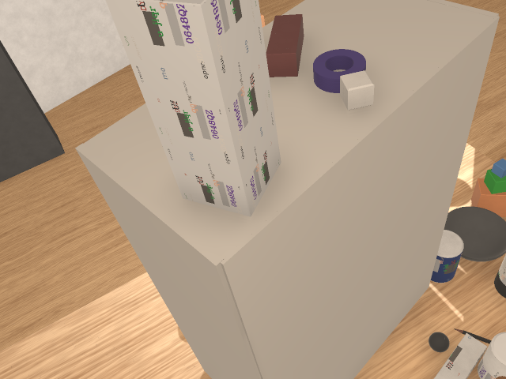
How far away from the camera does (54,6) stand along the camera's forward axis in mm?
2884

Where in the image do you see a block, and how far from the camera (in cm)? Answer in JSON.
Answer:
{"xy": [495, 182], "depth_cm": 106.9}

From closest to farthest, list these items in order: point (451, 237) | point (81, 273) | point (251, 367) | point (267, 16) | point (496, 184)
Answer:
point (251, 367) < point (451, 237) < point (496, 184) < point (81, 273) < point (267, 16)

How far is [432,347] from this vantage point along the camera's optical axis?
37.00 inches

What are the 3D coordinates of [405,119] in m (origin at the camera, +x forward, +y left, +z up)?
(0.513, -0.168, 0.077)

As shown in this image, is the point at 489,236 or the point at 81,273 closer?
the point at 489,236

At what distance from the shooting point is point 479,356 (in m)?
0.899

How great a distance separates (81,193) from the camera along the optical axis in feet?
8.469

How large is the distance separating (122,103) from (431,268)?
2590 mm

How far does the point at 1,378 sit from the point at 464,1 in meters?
3.601

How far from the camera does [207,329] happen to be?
62.2cm

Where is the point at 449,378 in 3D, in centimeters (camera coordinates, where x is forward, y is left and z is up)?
(88.0, -37.3, -35.9)

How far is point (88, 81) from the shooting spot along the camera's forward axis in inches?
129.09

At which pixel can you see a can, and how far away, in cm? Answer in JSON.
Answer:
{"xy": [447, 257], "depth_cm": 97.5}

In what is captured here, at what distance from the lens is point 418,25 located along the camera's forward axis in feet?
1.919

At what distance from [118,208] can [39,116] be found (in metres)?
2.363

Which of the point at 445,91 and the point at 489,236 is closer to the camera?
the point at 445,91

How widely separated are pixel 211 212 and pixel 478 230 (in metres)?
0.915

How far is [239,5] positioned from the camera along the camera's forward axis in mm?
310
